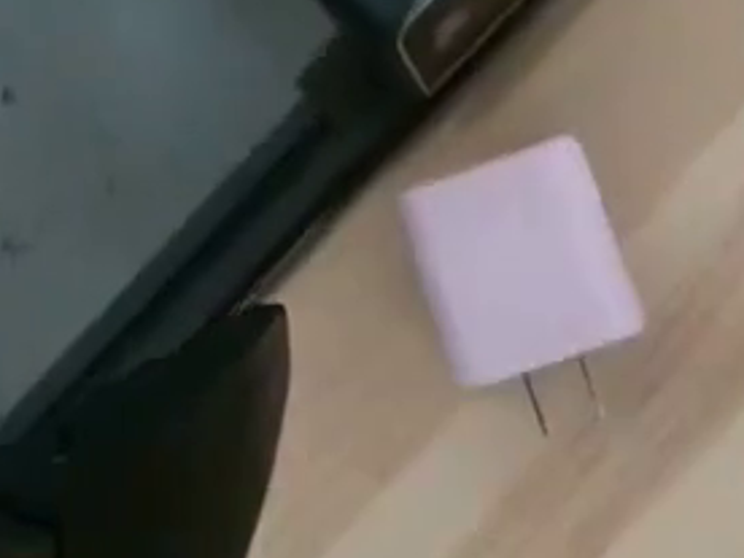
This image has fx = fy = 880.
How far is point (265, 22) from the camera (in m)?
0.58
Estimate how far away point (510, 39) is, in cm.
20.9
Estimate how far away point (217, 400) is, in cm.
8.3
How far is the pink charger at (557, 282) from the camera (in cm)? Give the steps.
Real size: about 4.0 cm
Endpoints: (438, 326), (623, 259)
Size in the image = sqrt((623 - 438)^2 + (326 - 259)^2) = 197 px
Distance = focal length * real size / size in the image = 880 * 4.0 / 197 = 17.9 cm
